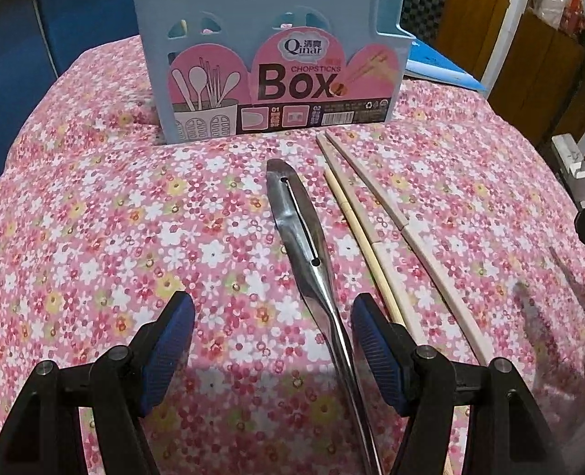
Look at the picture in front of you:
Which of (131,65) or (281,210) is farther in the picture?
(131,65)

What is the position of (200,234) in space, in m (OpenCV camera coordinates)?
(-0.046, -0.001, 0.137)

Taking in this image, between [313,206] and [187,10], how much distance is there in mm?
132

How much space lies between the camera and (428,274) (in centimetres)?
13.6

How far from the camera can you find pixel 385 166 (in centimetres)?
17.6

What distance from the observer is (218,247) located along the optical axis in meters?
0.134

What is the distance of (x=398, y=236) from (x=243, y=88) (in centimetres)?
12.8

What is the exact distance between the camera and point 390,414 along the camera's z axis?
0.097m

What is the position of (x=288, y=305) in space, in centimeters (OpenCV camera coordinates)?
(-0.1, 3.0, 12.1)

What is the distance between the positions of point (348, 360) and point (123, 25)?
2.463 feet

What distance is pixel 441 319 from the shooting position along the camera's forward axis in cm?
12.3

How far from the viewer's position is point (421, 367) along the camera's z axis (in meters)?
0.071

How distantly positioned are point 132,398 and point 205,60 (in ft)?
0.547

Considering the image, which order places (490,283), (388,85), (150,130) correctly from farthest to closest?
(150,130) → (388,85) → (490,283)

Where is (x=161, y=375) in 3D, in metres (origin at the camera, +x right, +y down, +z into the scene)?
(-0.042, 0.045, 0.076)

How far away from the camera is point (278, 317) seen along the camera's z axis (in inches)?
4.65

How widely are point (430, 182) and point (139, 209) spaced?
184 mm

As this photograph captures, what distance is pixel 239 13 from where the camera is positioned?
0.378 feet

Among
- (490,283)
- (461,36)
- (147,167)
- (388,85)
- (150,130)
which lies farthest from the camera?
(461,36)

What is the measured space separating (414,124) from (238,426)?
0.239m

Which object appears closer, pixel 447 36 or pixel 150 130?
pixel 150 130

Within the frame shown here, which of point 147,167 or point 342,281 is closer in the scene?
point 342,281

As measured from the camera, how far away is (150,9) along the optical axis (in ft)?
0.330
